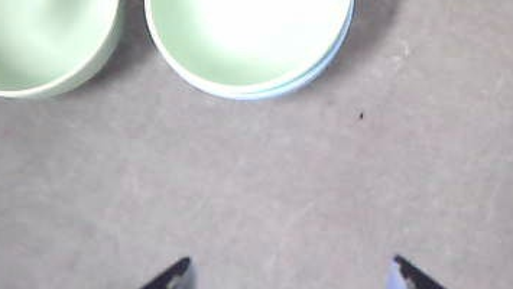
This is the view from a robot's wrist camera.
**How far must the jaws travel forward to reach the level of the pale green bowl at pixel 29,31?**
14.9 in

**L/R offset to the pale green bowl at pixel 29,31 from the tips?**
7.8 in left

